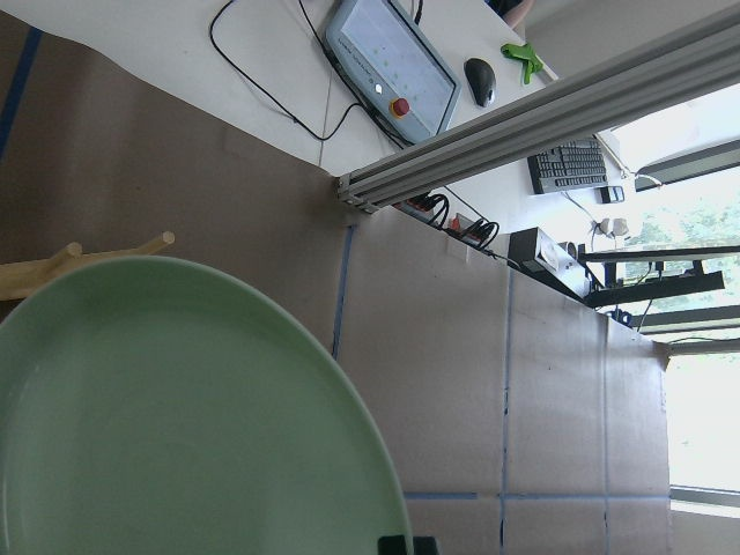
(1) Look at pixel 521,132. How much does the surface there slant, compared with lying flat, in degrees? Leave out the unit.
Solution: 89
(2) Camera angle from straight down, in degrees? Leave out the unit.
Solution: 45
